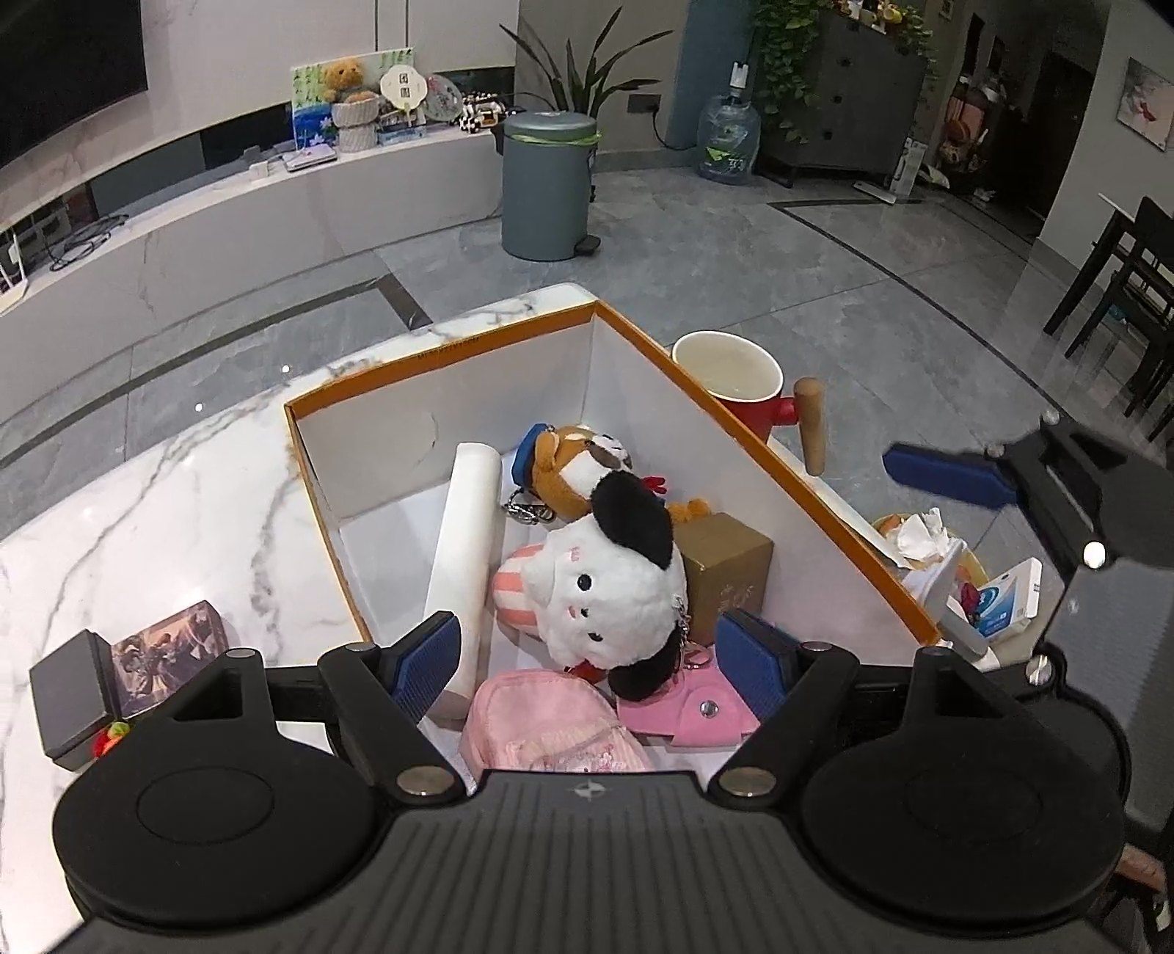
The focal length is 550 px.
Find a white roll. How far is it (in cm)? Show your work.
Position in the image: (470, 518)
Edge pixels: (430, 576), (487, 584)
Size in the image = √((487 - 430)² + (584 - 576)²) = 58 px
True size ≈ 2.8 cm
Distance from the camera = focal length × true size / size in the image = 550 × 2.8 / 58 = 26.6 cm
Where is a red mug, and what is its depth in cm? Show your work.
Position in the image: (739, 372)
Edge pixels: (694, 332), (794, 424)
Size in the image = √((794 - 694)² + (424 - 332)²) = 136 px
True size ≈ 8.7 cm
Distance from the camera = focal length × true size / size in the image = 550 × 8.7 / 136 = 35.2 cm
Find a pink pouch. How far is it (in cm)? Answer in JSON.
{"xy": [515, 710], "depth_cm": 23.0}
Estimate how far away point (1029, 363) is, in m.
1.238
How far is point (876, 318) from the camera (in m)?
1.239
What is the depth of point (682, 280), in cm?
122.8
